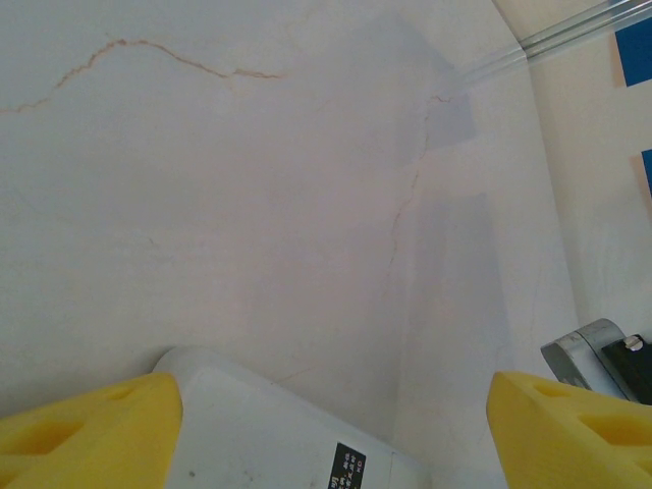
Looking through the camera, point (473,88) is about 40.5 centimeters away.
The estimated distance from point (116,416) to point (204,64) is 11.7 centimeters.
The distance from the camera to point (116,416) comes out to 7.1 centimeters.
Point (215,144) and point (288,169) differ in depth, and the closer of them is point (215,144).
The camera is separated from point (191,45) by 13.8 centimeters.
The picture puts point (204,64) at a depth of 14.1 centimeters.
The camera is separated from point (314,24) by 19.9 centimeters.
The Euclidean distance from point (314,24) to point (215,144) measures 10.2 centimeters.
